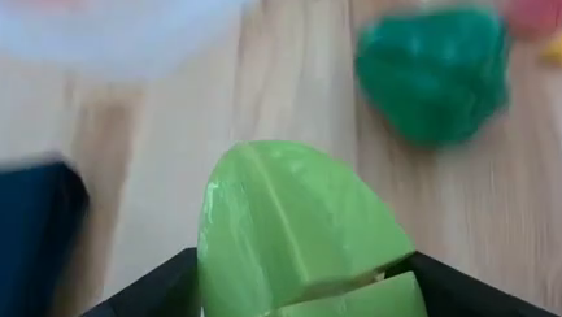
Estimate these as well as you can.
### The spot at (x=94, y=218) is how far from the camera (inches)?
roughly 6.7 in

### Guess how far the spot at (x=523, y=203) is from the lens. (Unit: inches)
roughly 6.3 in

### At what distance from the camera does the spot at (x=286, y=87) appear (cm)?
roughly 19.5 cm

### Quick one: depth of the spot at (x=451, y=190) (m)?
roughly 0.164 m

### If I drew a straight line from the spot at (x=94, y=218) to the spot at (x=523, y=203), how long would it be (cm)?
roughly 16.8 cm

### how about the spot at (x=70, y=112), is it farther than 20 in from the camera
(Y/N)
N

